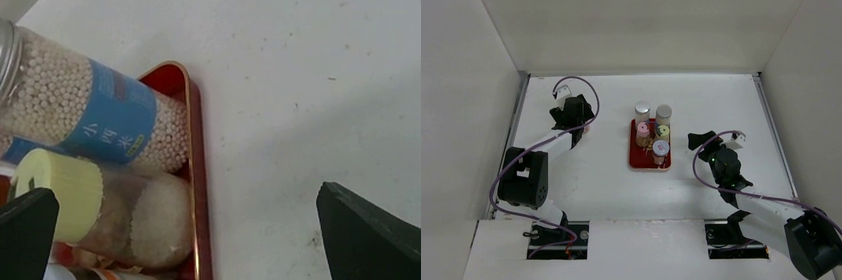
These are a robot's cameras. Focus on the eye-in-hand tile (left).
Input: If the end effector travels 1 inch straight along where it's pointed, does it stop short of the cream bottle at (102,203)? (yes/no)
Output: yes
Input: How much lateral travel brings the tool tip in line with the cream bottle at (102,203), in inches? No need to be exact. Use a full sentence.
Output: To be in line with the cream bottle at (102,203), the fingertips should slide 2 inches left.
